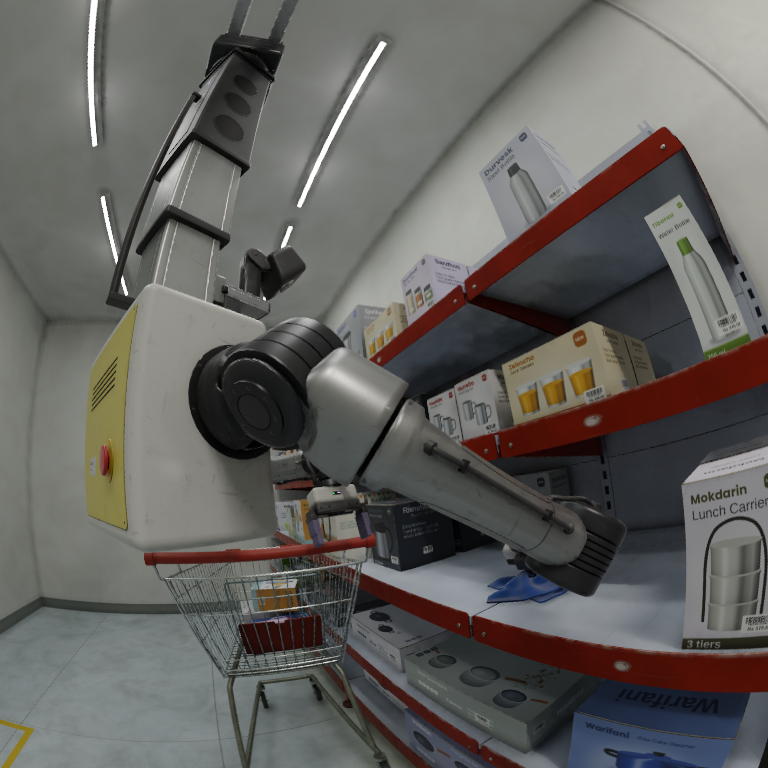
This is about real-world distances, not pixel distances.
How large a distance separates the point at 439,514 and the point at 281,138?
196.5cm

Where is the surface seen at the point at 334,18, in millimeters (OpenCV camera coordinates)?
(-211, -1558, 860)

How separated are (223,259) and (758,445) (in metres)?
2.978

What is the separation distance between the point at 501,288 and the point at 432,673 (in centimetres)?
105.5

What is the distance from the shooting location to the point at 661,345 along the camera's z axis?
2.474 feet

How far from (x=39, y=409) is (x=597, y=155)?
4.471 meters

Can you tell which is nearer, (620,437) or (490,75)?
(620,437)

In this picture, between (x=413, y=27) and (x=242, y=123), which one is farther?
(x=413, y=27)

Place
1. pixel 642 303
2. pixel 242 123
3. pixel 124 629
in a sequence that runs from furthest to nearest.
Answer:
pixel 124 629 → pixel 642 303 → pixel 242 123

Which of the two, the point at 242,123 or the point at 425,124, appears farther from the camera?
the point at 425,124

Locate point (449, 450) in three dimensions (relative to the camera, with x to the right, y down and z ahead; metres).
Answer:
(0.056, 0.057, 0.287)

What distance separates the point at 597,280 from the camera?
799mm

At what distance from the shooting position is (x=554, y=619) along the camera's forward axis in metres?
0.452

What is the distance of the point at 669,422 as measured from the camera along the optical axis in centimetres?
72.8

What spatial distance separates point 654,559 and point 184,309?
3.186 feet

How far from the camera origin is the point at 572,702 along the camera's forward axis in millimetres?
471

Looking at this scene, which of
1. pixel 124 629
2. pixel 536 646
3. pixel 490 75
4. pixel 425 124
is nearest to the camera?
pixel 536 646

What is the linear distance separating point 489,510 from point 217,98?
0.897 m

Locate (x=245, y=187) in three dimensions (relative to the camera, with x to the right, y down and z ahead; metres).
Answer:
(-0.855, -1.213, 1.770)

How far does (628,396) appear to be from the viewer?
455mm

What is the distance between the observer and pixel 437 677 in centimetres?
67.9

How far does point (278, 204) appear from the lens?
6.483 ft

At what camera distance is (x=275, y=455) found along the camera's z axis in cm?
305.2
